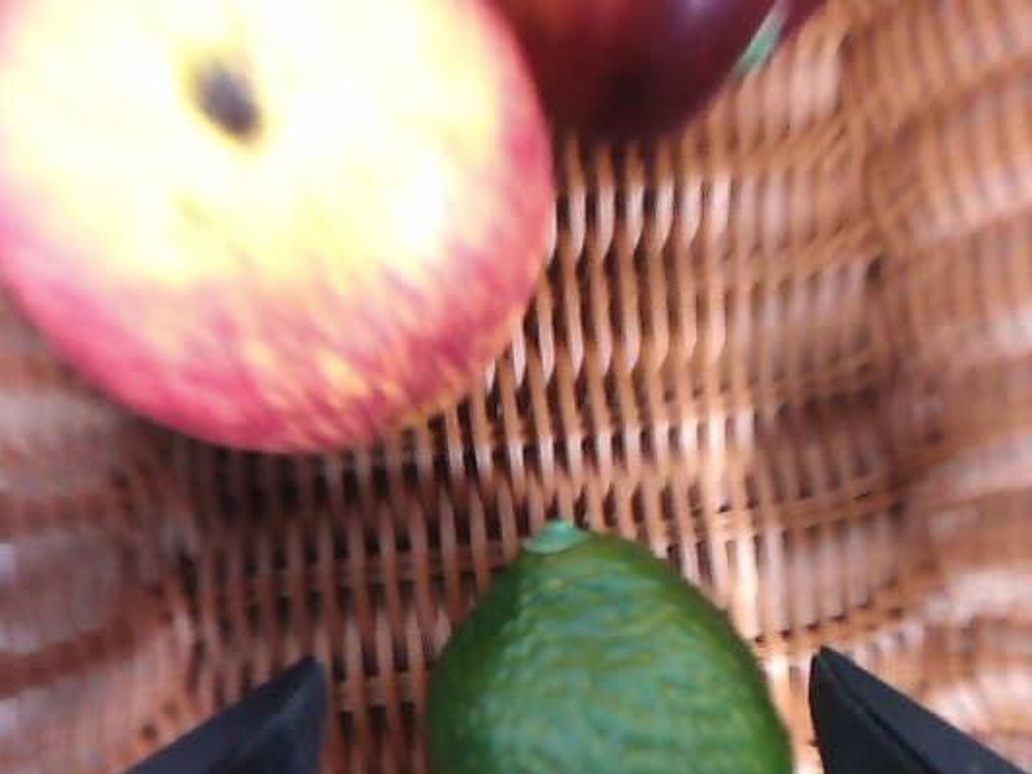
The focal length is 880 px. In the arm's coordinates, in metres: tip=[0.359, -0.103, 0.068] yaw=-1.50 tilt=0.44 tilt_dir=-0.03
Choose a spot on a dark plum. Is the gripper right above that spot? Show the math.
Dark plum: pixel (635, 47)
Spot straight below the gripper: (578, 678)
Gap right in the picture ~ 0.009 m
Gap up in the picture ~ 0.087 m
Picture right, in the arm's axes = (cos(yaw), sin(yaw)) = (cos(-1.50), sin(-1.50)) = (0.071, -0.997)
Picture up, in the arm's axes = (-sin(yaw), cos(yaw)) = (0.997, 0.071)
Move = gap right * picture right + gap up * picture up = 0.009 * (0.071, -0.997) + 0.087 * (0.997, 0.071) = (0.087, -0.003) m
New position = tip + move = (0.359, -0.103) + (0.087, -0.003) = (0.446, -0.106) m
Length of the move = sqrt(0.087**2 + (-0.003)**2) = 0.087 m
Lined up (within 0.02 m)? 0.087 >= 0.02, so no
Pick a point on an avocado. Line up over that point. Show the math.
Avocado: pixel (606, 759)
Spot straight below the gripper: (578, 678)
Gap right in the picture ~ 0.003 m
Gap up in the picture ~ -0.008 m
Picture right, in the arm's axes = (cos(yaw), sin(yaw)) = (cos(-1.50), sin(-1.50)) = (0.071, -0.997)
Picture up, in the arm's axes = (-sin(yaw), cos(yaw)) = (0.997, 0.071)
Move = gap right * picture right + gap up * picture up = 0.003 * (0.071, -0.997) + (-0.008) * (0.997, 0.071) = (-0.008, -0.004) m
New position = tip + move = (0.359, -0.103) + (-0.008, -0.004) = (0.351, -0.107) m
Length of the move = sqrt((-0.008)**2 + (-0.004)**2) = 0.009 m
Already lined up (within 0.02 m)? 0.009 < 0.02, so yes
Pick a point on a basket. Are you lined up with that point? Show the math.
Basket: pixel (751, 447)
Spot straight below the gripper: (578, 678)
Gap right in the picture ~ 0.035 m
Gap up in the picture ~ 0.036 m
Picture right, in the arm's axes = (cos(yaw), sin(yaw)) = (cos(-1.50), sin(-1.50)) = (0.071, -0.997)
Picture up, in the arm's axes = (-sin(yaw), cos(yaw)) = (0.997, 0.071)
Move = gap right * picture right + gap up * picture up = 0.035 * (0.071, -0.997) + 0.036 * (0.997, 0.071) = (0.038, -0.032) m
New position = tip + move = (0.359, -0.103) + (0.038, -0.032) = (0.397, -0.135) m
Length of the move = sqrt(0.038**2 + (-0.032)**2) = 0.050 m
Lined up (within 0.02 m)? 0.050 >= 0.02, so no
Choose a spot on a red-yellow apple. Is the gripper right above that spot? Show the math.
Red-yellow apple: pixel (249, 216)
Spot straight below the gripper: (578, 678)
Gap right in the picture ~ -0.035 m
Gap up in the picture ~ 0.055 m
Picture right, in the arm's axes = (cos(yaw), sin(yaw)) = (cos(-1.50), sin(-1.50)) = (0.071, -0.997)
Picture up, in the arm's axes = (-sin(yaw), cos(yaw)) = (0.997, 0.071)
Move = gap right * picture right + gap up * picture up = -0.035 * (0.071, -0.997) + 0.055 * (0.997, 0.071) = (0.052, 0.039) m
New position = tip + move = (0.359, -0.103) + (0.052, 0.039) = (0.411, -0.064) m
Length of the move = sqrt(0.052**2 + 0.039**2) = 0.065 m
Lined up (within 0.02 m)? 0.065 >= 0.02, so no
